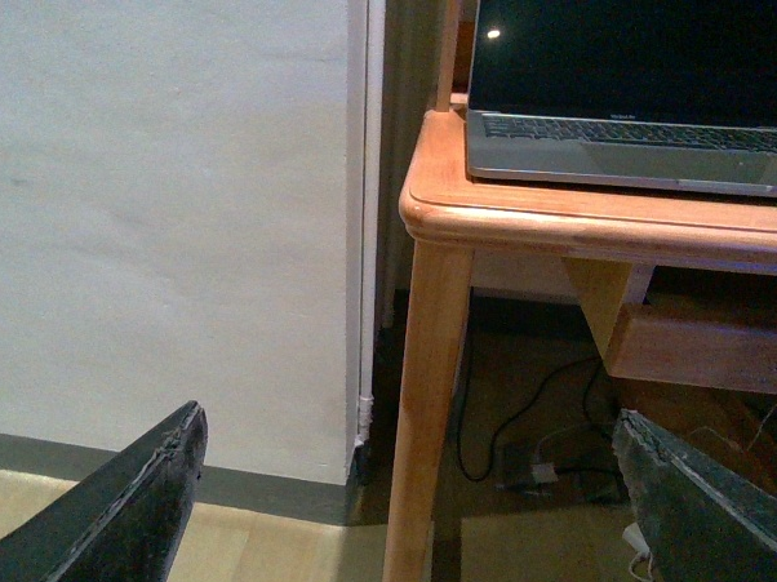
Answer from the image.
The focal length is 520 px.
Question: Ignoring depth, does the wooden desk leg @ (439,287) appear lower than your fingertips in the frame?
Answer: no

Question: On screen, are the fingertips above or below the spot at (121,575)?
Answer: above

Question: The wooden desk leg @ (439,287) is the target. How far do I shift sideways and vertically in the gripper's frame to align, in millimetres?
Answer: right: 44 millimetres and down: 88 millimetres

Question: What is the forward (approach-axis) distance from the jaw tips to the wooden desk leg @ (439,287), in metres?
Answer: 0.236 metres

